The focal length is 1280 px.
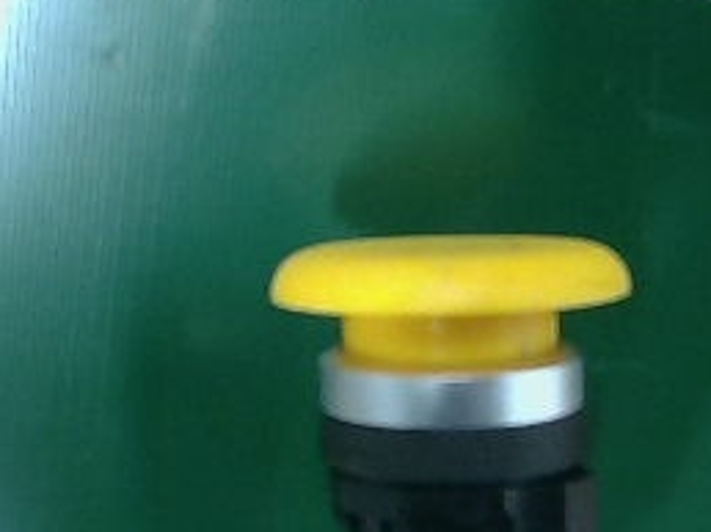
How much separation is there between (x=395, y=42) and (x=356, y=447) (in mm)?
56

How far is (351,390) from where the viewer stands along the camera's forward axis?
13.3cm

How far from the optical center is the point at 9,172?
0.16m

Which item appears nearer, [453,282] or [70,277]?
[453,282]

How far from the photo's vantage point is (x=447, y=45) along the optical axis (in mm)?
163

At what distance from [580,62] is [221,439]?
2.76 inches

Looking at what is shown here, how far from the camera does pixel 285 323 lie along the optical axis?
172mm

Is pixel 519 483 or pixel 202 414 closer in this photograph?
pixel 519 483

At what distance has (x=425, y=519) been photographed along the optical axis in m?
0.13

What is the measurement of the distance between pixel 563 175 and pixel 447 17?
2.6 centimetres

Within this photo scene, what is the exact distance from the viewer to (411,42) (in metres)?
0.16

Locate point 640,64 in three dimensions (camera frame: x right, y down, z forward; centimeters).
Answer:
(3.7, -2.6, 16.5)

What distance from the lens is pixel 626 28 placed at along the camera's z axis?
0.16m

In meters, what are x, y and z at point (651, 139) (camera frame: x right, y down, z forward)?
(0.039, -0.017, 0.168)

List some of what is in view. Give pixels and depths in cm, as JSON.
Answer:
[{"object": "yellow button", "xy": [453, 384], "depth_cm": 12.9}]

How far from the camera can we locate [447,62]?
163mm

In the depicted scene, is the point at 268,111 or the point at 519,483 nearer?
the point at 519,483

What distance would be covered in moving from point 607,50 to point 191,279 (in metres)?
0.06
